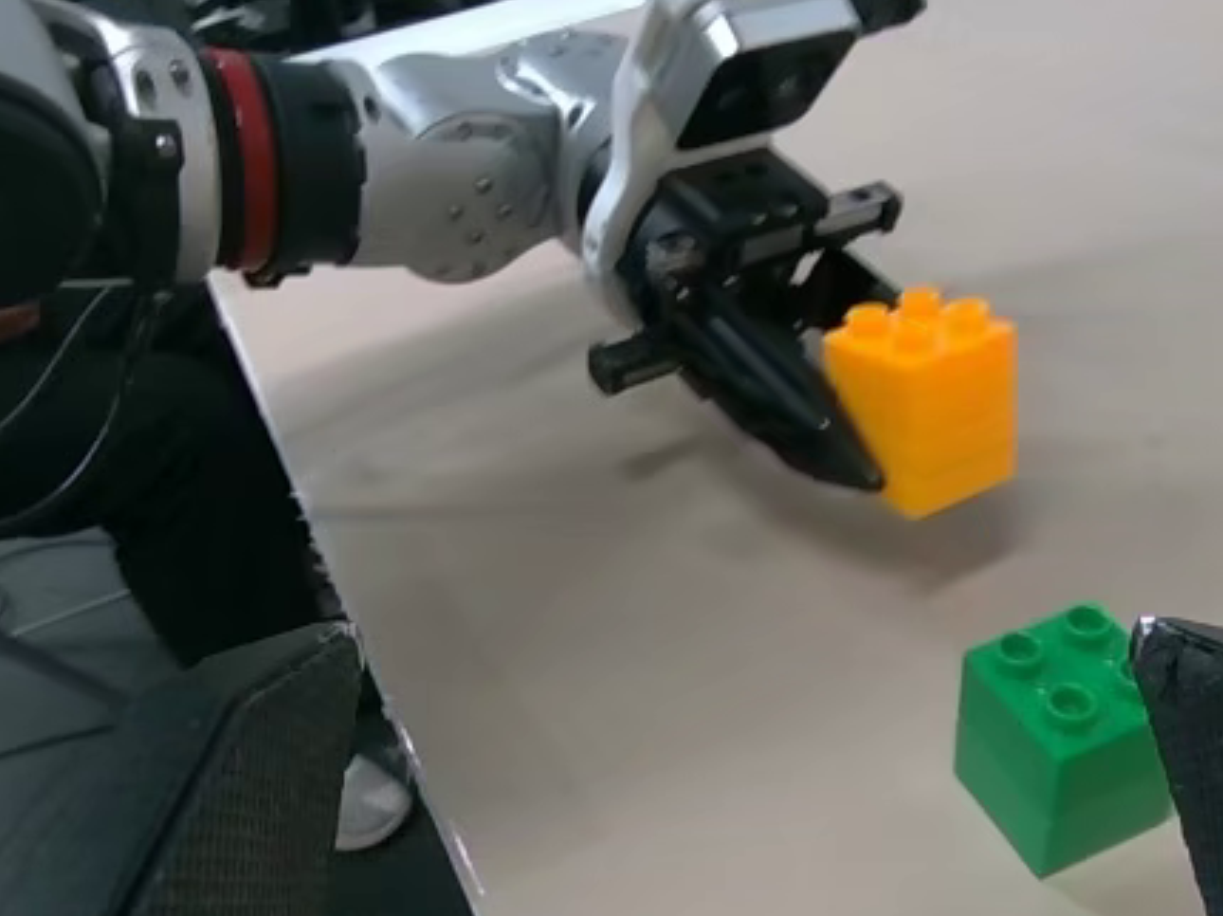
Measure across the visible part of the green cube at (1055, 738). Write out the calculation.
Real span ≈ 4.5 cm
Opposite edges: (1014, 633), (1099, 850)
Apparent span = √((1099 − 1014)² + (850 − 633)²) = 233 px
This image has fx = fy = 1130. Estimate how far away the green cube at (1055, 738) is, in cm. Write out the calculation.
Depth = focal length × real span / apparent span = 1130 × 4.5 / 233 = 21.8 cm
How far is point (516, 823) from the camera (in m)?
0.246
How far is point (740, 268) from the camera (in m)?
0.298
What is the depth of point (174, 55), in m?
0.281
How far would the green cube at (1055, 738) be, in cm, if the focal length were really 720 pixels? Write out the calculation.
Depth = focal length × real span / apparent span = 720 × 4.5 / 233 = 13.9 cm
